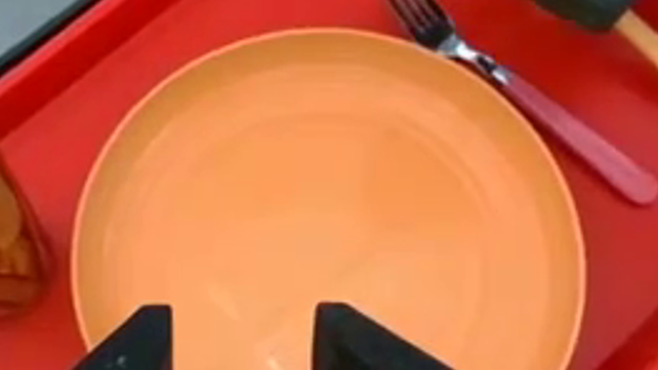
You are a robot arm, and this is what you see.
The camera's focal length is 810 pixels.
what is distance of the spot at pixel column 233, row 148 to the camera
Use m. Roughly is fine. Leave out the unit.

0.45

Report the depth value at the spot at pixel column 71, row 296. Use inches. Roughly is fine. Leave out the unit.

17

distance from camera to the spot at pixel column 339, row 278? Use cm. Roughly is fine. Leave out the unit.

43

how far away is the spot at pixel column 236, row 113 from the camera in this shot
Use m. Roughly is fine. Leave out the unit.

0.45

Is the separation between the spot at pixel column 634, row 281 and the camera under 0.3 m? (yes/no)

No.

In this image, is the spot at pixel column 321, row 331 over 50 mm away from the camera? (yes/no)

Yes.

